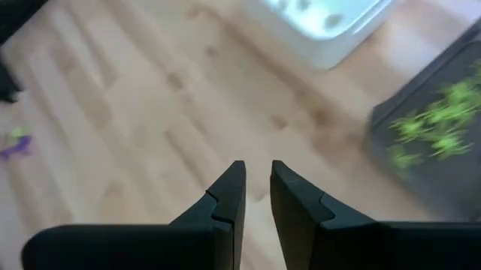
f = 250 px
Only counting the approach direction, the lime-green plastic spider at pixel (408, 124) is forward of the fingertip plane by 14.2 cm.
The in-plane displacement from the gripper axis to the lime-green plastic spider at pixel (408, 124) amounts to 16.4 cm to the right and 2.3 cm down.
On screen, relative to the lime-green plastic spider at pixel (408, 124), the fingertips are lower.
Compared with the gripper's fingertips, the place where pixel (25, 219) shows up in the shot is lower.
